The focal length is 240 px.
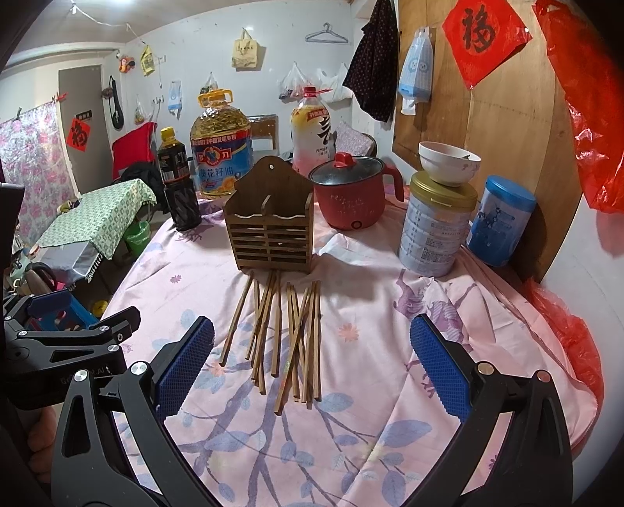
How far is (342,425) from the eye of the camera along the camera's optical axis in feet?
0.741

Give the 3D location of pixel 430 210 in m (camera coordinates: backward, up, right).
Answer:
(-0.361, 0.066, 0.196)

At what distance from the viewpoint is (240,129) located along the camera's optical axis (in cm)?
53.2

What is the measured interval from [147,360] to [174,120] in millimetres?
2800

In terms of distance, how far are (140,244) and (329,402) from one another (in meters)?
1.893

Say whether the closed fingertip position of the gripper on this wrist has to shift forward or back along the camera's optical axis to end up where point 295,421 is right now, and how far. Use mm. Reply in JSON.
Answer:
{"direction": "forward", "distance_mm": 102}

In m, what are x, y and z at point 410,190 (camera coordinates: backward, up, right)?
(-0.398, 0.105, 0.176)

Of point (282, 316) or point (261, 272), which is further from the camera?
point (261, 272)

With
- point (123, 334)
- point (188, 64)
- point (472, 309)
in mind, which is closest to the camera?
point (123, 334)

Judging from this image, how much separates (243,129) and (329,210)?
30.9cm

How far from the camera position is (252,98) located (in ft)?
6.889

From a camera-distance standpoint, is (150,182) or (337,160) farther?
(150,182)

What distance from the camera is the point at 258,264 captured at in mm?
437

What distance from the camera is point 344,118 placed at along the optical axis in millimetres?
2294

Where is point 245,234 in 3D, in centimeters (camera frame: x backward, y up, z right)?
(-40.3, 2.6, -11.6)

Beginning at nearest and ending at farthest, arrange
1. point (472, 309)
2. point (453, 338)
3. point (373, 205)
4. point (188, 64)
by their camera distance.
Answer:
point (453, 338)
point (472, 309)
point (373, 205)
point (188, 64)

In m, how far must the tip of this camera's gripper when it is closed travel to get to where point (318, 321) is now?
0.233

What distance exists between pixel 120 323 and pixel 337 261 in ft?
1.266

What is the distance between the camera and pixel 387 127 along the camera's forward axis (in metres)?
1.252

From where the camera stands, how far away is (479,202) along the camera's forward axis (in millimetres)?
568

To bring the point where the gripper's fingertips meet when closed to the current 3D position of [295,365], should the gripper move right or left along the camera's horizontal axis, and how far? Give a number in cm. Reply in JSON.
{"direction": "left", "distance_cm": 2.4}

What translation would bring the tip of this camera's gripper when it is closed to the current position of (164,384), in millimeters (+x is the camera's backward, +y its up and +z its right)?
(67, -10, -52)

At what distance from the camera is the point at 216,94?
480 mm

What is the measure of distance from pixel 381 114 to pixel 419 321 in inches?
53.63

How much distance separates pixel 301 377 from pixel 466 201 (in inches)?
14.43

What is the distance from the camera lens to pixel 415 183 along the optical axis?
37.5 cm

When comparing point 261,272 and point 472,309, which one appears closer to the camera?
point 472,309
